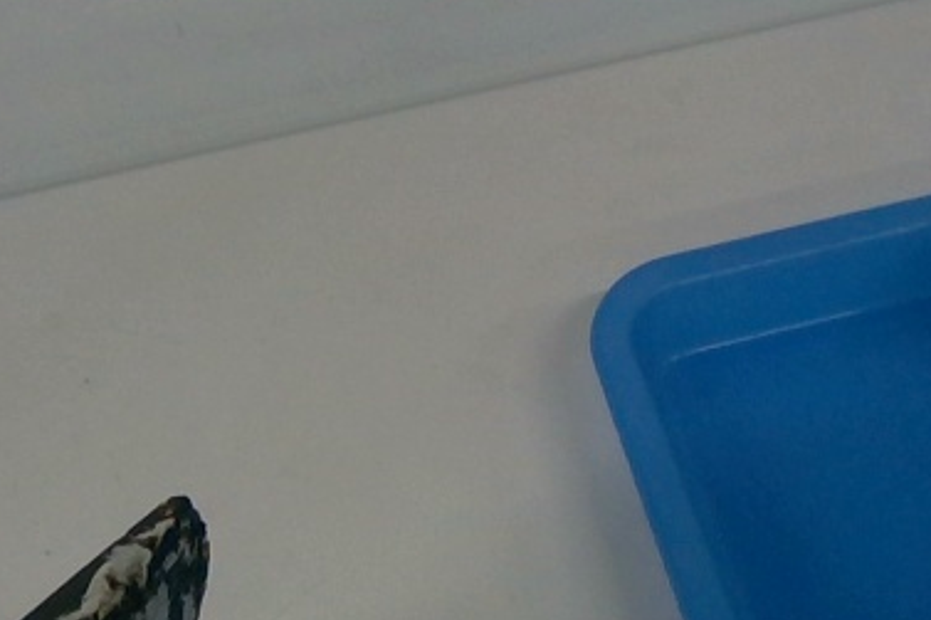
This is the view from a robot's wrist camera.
Input: The blue tray at <835, 445> is on the left or the right of the end effector? Reply in plain English.
Output: The side of the gripper that the blue tray at <835, 445> is on is the right.
Input: Quick one: depth of the blue tray at <835, 445> (meters)? Reply in plain English.
Output: The camera is separated from the blue tray at <835, 445> by 0.335 meters.
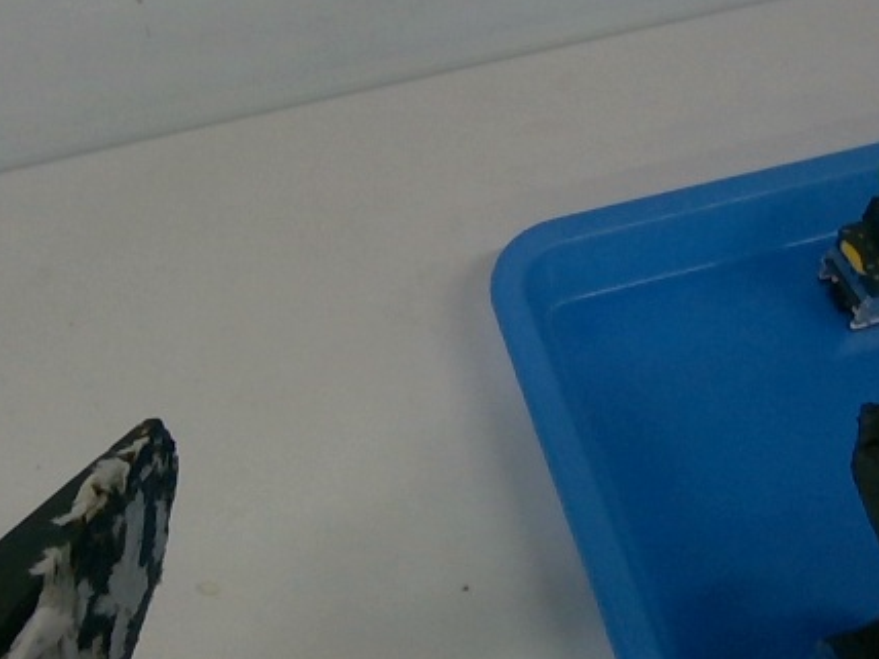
Input: The blue tray at <699, 380> is on the left or the right of the end effector? Reply in plain English.
Output: The side of the gripper that the blue tray at <699, 380> is on is the right.
Input: Quick one: depth of the blue tray at <699, 380> (meters)? Reply in plain English.
Output: The camera is separated from the blue tray at <699, 380> by 0.334 meters.
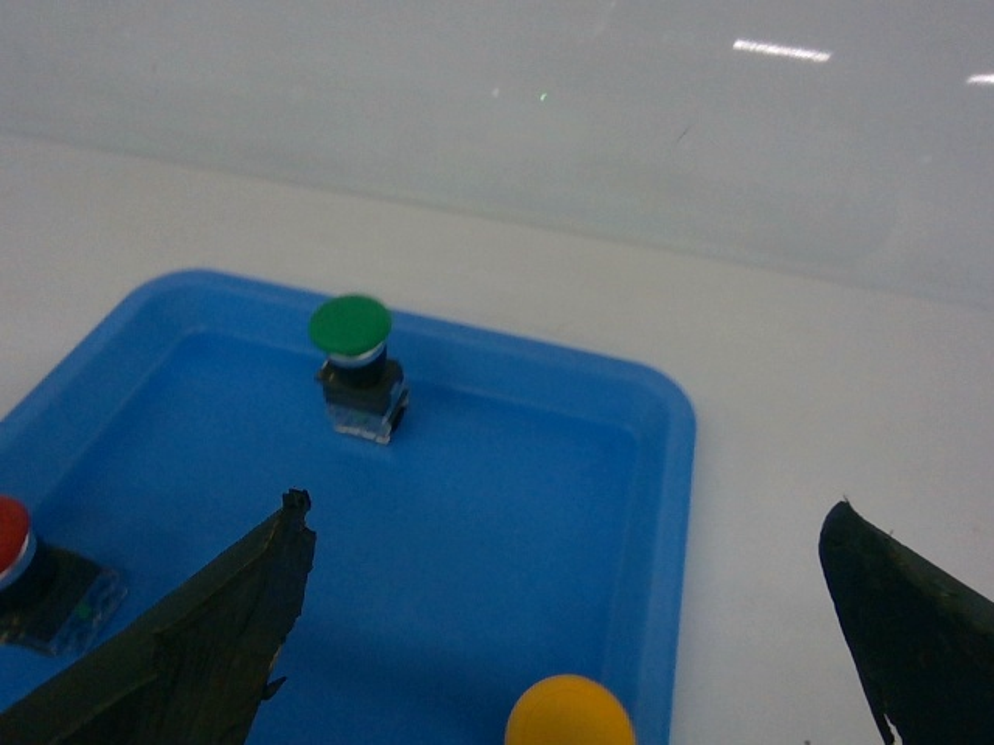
Input: The blue tray at <502, 547> is on the left or the right of the end effector? Reply in plain English.
Output: The side of the gripper that the blue tray at <502, 547> is on is the left.
Input: Quick one: depth of the yellow button at <567, 710> (meters)? Reply in plain English.
Output: The camera is separated from the yellow button at <567, 710> by 0.182 meters.
